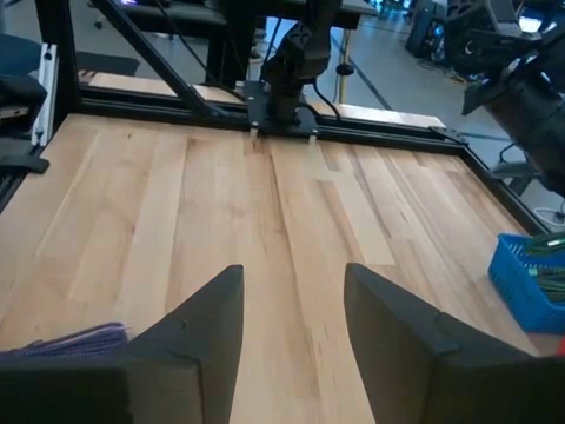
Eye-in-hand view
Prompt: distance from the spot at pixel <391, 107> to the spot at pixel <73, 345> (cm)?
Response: 343.5cm

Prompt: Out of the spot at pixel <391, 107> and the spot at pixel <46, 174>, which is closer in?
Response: the spot at pixel <46, 174>

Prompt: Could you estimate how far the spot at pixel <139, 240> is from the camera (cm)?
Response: 42.3cm

